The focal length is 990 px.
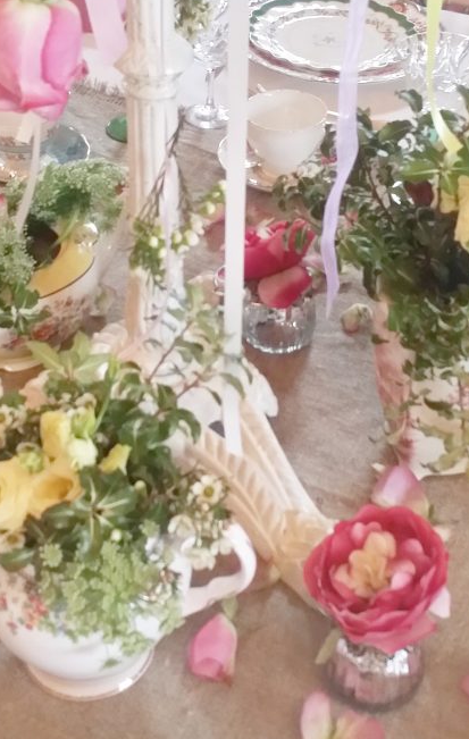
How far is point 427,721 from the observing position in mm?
655

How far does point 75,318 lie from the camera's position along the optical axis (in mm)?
884

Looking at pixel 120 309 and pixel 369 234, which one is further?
pixel 120 309

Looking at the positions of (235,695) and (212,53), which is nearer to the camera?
(235,695)

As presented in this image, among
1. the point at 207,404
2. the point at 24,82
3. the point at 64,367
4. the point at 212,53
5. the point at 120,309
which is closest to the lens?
the point at 24,82

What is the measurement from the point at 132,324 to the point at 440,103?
1.70 feet

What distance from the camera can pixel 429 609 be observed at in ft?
2.08

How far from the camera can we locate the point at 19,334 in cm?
81

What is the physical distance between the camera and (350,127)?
0.56 meters

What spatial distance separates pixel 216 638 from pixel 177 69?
1.25 feet

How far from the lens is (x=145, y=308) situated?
737 mm

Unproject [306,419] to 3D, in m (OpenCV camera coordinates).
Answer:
(0.06, 0.04, 0.86)

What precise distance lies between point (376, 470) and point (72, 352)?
317 mm

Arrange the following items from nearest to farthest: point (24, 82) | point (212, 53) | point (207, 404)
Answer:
point (24, 82) → point (207, 404) → point (212, 53)

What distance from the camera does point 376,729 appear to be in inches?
25.4

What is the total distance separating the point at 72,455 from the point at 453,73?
0.79 m

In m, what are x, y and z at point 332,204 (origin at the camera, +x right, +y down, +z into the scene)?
(0.06, -0.10, 0.59)

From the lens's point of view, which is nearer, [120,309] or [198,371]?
[198,371]

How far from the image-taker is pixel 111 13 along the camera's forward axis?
0.56 m

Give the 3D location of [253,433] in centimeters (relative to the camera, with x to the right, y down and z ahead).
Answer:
(2, 5, 80)

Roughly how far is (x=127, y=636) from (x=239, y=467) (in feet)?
0.70

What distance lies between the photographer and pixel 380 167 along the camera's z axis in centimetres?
73

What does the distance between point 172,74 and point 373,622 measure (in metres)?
0.36
